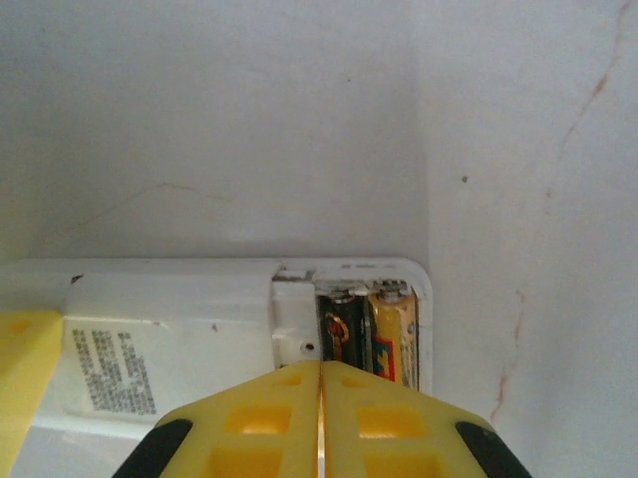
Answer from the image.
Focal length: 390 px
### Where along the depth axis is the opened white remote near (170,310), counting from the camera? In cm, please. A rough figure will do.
9cm

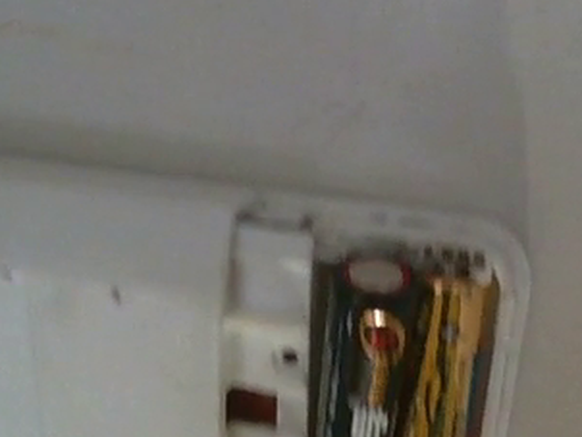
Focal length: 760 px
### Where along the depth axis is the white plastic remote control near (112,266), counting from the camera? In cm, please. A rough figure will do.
10cm

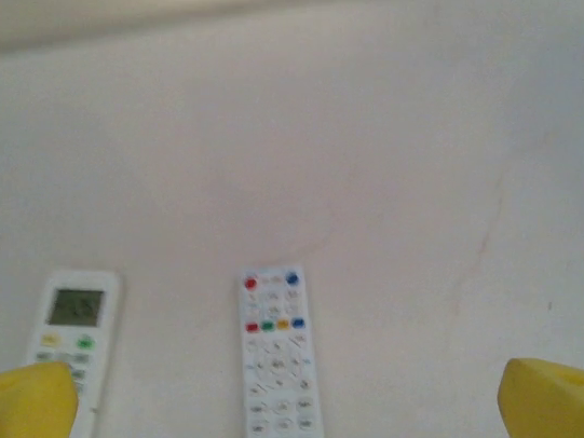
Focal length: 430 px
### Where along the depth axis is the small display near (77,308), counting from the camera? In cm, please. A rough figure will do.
31cm

